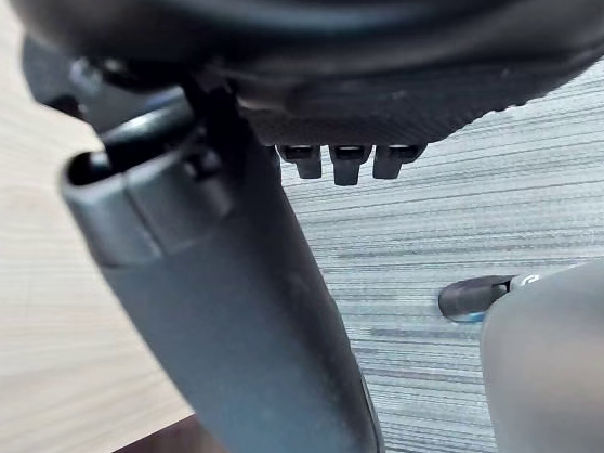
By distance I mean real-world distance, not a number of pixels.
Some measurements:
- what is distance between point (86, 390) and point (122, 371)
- 4.0 cm
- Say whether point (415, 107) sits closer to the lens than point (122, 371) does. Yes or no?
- yes
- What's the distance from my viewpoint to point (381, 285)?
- 61.1 cm
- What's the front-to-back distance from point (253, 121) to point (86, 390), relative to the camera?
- 26.9 cm
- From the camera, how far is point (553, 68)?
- 5.1 cm
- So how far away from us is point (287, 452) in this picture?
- 6.9 cm
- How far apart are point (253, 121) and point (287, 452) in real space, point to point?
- 6.9 cm
